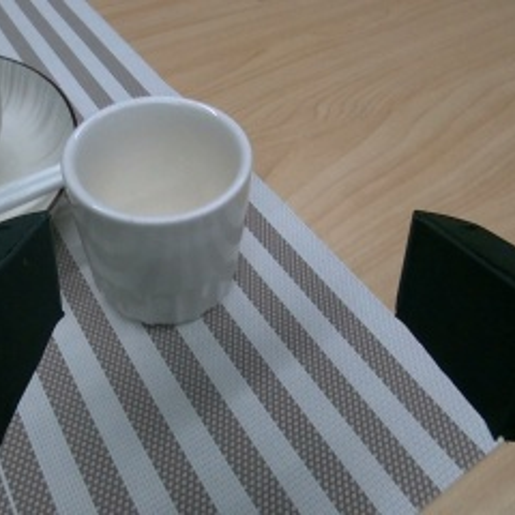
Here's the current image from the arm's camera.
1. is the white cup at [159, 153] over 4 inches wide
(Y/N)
N.
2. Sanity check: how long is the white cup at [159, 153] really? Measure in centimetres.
My estimate is 8.6 centimetres.
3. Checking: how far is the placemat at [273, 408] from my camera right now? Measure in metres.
0.174 metres, roughly.
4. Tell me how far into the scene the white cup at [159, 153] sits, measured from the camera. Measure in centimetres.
Around 18.7 centimetres.
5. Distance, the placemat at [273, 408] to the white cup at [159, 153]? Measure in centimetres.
Roughly 10.8 centimetres.
